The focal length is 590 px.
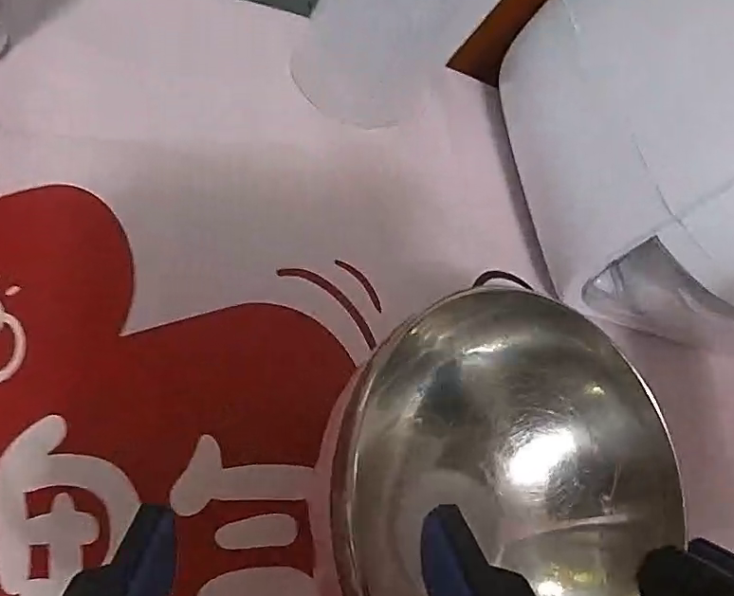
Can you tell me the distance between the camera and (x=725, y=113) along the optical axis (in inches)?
6.69

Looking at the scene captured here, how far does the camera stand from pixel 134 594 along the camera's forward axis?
0.082 metres

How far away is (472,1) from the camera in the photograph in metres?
0.204

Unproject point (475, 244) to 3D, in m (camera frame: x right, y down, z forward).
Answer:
(0.049, -0.024, 0.260)

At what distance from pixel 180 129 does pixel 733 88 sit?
0.204m

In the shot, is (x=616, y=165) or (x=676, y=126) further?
(x=616, y=165)

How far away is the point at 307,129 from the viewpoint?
242 mm

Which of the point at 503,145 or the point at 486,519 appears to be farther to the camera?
the point at 503,145

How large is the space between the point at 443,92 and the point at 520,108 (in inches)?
1.85

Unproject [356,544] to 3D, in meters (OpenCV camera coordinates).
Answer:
(-0.001, 0.048, 0.107)

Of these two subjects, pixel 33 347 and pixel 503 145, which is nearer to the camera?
pixel 33 347

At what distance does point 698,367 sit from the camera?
0.325 m

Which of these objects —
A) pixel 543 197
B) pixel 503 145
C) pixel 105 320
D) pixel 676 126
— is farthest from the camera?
pixel 503 145

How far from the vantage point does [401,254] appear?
23.5cm

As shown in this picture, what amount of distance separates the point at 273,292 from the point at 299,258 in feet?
0.061

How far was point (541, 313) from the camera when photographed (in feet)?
0.531

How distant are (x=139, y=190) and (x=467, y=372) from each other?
125 mm

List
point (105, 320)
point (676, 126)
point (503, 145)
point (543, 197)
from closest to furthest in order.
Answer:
point (105, 320), point (676, 126), point (543, 197), point (503, 145)

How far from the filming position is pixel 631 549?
0.505 feet

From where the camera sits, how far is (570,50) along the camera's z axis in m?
0.243

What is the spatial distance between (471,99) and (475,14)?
0.341ft

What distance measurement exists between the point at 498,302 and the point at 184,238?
0.105 meters

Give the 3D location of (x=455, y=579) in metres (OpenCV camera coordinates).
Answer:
(0.017, 0.049, 0.093)
